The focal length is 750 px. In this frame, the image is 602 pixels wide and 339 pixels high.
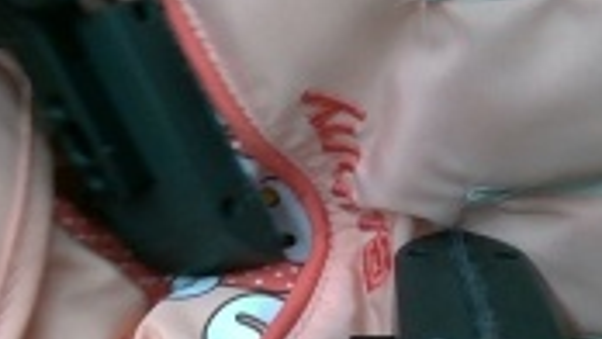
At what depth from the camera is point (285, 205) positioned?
0.336 ft

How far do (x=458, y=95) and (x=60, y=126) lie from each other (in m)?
0.055

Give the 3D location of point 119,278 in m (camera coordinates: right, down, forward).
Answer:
(-0.027, 0.017, 0.116)

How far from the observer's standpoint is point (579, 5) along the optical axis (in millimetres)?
71

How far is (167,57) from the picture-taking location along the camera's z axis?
9.9 cm

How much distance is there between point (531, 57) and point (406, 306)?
29 millimetres

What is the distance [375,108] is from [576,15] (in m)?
0.036

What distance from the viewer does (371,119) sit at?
10.3 centimetres

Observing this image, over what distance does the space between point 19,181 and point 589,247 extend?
0.074m

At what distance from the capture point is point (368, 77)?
0.332 ft

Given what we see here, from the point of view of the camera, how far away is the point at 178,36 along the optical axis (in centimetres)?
10.2

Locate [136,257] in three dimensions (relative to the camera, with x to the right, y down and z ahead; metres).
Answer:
(-0.025, 0.014, 0.117)

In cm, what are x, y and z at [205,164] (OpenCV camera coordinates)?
(-1.2, -0.1, 10.0)

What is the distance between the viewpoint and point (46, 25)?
94mm

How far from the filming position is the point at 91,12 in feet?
0.328

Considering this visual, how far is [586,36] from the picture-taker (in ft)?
0.235
